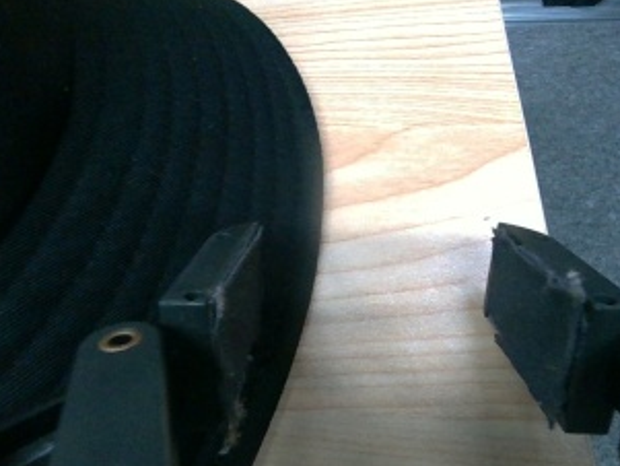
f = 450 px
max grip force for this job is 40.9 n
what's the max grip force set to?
40.9 n
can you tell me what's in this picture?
a black fabric hat with stitched rings around its brim sits on a light wooden surface, with two dark gripper fingers in front and grey carpet off to the right.
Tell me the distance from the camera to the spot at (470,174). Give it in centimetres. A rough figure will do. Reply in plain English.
In this image, the depth of the spot at (470,174) is roughly 13 cm.
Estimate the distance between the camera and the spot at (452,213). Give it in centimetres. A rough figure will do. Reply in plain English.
Looking through the camera, the spot at (452,213) is about 12 cm away.
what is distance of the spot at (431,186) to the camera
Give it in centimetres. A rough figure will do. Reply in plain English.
In camera coordinates, the spot at (431,186) has a depth of 13 cm.
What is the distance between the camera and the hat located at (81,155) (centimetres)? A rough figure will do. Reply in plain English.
In this image, the depth of the hat located at (81,155) is roughly 11 cm.
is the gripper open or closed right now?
the gripper is open, with a wide gap between its fingers.
